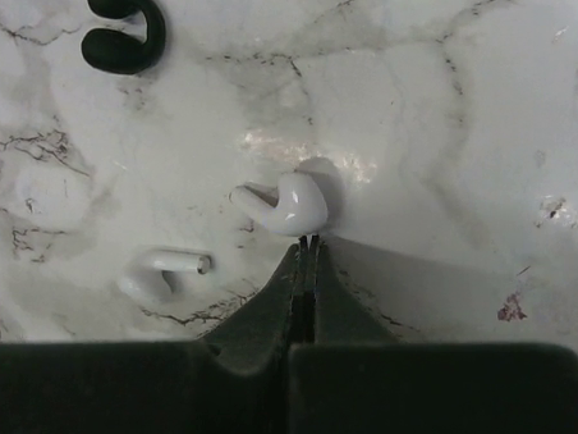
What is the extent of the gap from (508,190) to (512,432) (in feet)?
0.350

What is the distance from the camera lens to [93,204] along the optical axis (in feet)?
0.601

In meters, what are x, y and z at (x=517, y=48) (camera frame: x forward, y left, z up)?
(0.114, -0.055, 0.041)

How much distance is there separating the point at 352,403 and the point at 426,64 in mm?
109

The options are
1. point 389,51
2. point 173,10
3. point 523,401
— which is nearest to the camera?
point 523,401

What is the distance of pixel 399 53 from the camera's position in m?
0.126

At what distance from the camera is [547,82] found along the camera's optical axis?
11.4cm

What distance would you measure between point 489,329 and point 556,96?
6.6 cm

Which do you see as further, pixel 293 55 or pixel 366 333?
pixel 293 55

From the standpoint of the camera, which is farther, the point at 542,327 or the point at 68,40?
the point at 68,40

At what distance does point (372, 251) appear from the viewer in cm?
14.6

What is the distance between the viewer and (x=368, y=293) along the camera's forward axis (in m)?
0.151

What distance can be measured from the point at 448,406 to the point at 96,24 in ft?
0.535

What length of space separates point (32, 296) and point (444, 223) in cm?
16.7

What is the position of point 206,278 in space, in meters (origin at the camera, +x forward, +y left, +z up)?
(0.174, 0.027, -0.021)

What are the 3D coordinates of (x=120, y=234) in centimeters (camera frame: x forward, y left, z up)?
(18.3, 5.9, -0.6)

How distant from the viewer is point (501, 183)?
0.126 m

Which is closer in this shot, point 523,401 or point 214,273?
point 523,401

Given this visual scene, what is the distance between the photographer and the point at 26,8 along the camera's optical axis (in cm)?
16.8

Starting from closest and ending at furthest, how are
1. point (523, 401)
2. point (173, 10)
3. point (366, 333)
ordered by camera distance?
point (523, 401)
point (366, 333)
point (173, 10)

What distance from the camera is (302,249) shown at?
0.145m

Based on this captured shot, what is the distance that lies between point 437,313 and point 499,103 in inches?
2.43

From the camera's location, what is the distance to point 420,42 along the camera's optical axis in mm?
123
